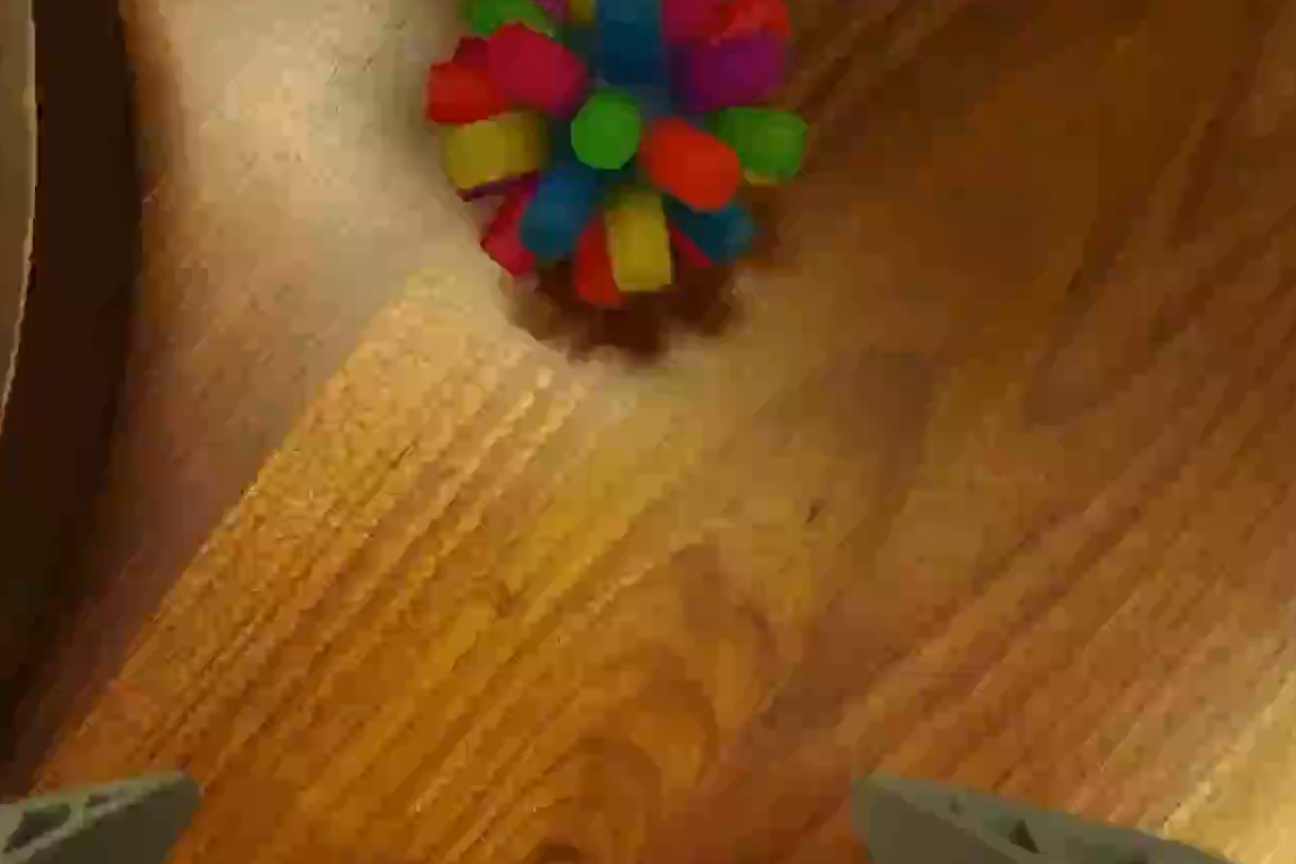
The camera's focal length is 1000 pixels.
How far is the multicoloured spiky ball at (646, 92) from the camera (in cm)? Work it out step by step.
Physical span ≈ 6.4 cm
Edges: (445, 162), (786, 44)
Span in the image = √((786 − 445)² + (162 − 44)²) = 361 px
Depth = focal length × physical span ÷ span in the image = 1000 × 6.4 ÷ 361 = 17.7 cm
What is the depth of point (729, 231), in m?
0.188
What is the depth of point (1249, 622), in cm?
21.4
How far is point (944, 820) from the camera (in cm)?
9.1
